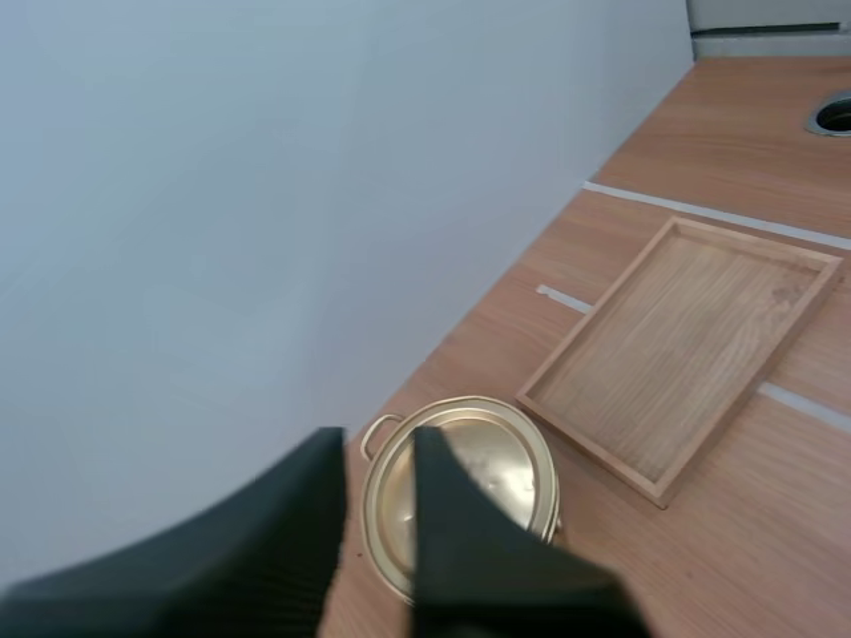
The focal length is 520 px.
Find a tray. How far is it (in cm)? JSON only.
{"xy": [678, 346], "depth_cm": 47.1}
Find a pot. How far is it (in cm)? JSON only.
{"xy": [500, 459], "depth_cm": 41.5}
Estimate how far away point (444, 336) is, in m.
0.63
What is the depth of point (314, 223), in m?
0.47
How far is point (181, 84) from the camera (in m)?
0.36
